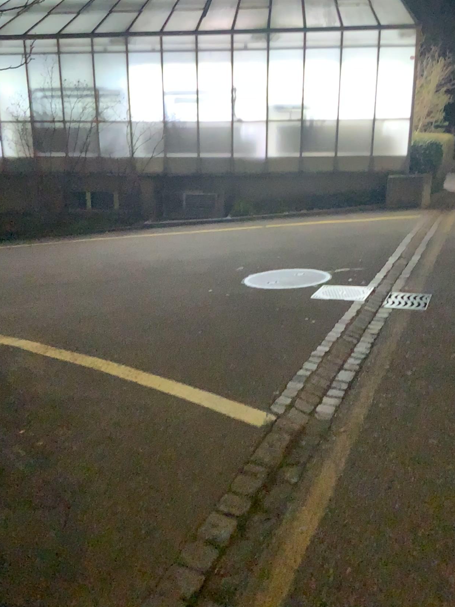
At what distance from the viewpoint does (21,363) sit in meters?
4.14

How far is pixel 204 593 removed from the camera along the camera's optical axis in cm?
204

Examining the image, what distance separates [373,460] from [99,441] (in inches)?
52.8

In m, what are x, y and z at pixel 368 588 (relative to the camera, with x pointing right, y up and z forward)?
(0.47, -0.96, 2.04)

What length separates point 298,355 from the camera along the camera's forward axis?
4.14m

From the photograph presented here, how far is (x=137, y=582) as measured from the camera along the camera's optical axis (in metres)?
2.07

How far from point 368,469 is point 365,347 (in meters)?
1.65

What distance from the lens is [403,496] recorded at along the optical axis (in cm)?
254

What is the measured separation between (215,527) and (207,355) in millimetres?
1910

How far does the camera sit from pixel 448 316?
489cm

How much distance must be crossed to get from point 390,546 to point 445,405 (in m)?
1.33

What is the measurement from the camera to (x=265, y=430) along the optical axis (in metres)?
3.11

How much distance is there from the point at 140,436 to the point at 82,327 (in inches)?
80.8

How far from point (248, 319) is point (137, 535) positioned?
279 cm

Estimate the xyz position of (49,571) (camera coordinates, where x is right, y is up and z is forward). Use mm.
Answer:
(-627, -943, 2105)

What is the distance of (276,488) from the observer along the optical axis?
2.63 meters

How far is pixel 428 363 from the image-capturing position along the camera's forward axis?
3997mm

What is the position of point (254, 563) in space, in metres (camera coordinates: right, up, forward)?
(0.10, -0.94, 2.18)
